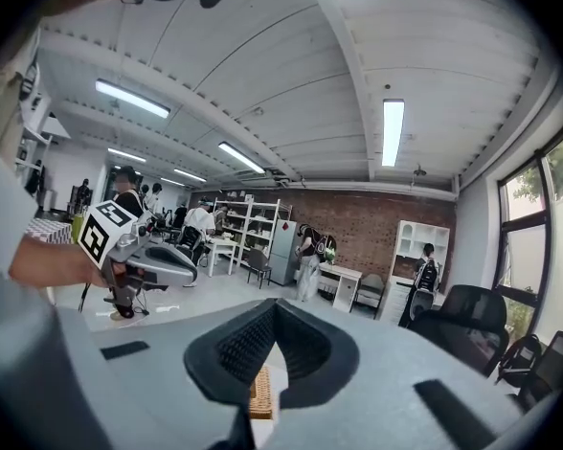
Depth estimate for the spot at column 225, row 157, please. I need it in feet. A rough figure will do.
12 feet
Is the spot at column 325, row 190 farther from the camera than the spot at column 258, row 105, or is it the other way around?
the spot at column 325, row 190
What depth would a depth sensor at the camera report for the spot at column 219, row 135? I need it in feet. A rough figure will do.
8 feet
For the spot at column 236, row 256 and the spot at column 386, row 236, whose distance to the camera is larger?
the spot at column 236, row 256
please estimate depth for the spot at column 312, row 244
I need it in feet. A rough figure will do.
8 feet
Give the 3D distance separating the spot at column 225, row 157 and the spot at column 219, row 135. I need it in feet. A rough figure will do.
4 feet
